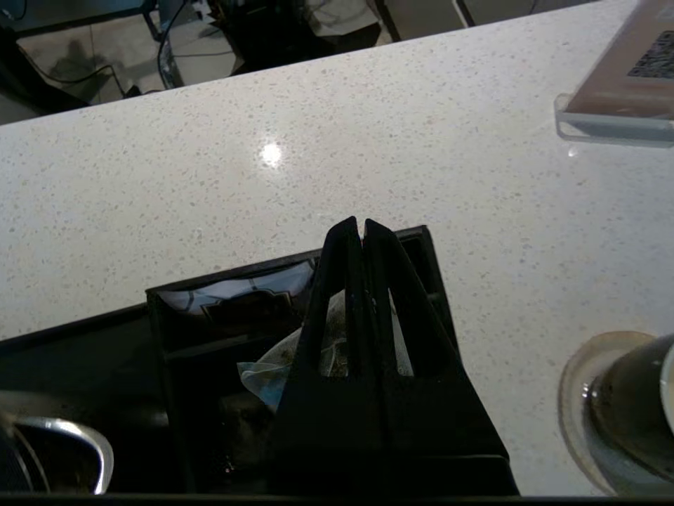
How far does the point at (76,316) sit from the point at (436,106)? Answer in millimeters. ~339 millimeters
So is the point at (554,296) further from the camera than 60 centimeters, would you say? no
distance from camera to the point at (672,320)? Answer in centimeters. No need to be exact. ~35 centimeters
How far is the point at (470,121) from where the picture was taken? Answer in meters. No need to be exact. ~0.40 meters
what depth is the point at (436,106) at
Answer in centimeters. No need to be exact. ~40 centimeters
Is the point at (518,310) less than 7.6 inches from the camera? no
